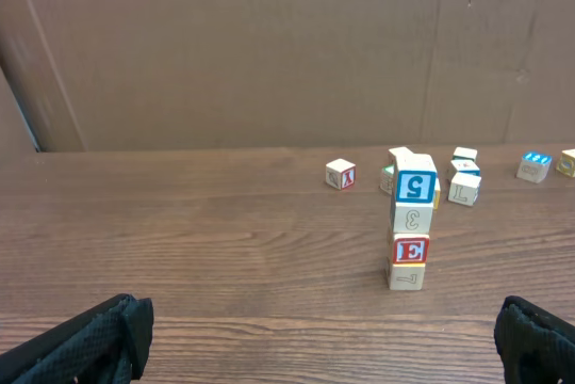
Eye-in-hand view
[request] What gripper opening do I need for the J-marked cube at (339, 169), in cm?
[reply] 4.0 centimetres
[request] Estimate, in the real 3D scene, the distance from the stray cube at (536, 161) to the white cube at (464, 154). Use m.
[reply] 0.092 metres
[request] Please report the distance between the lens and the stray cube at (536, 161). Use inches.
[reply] 18.5 inches
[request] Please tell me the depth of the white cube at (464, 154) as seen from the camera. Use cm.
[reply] 49.7 centimetres
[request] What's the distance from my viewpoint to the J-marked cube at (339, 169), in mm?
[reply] 472 millimetres
